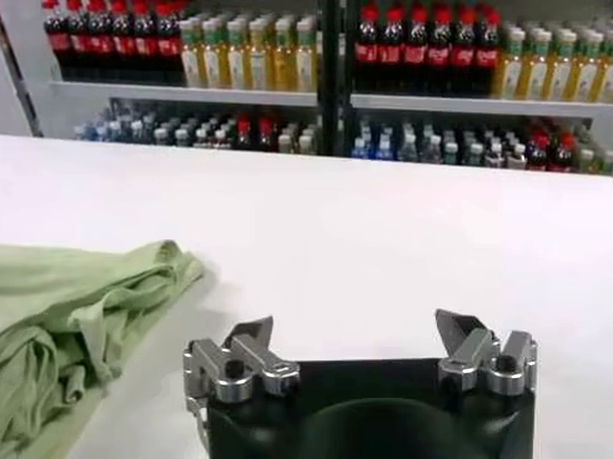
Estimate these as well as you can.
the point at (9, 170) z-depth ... 0.609 m.
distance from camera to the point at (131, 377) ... 0.298 m.
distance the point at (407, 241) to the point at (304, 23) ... 1.041 m.
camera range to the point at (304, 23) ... 1.247 m.
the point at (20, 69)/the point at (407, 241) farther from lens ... The point at (20, 69).
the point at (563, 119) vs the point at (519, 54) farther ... The point at (563, 119).
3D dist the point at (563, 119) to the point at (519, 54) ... 0.375 m.
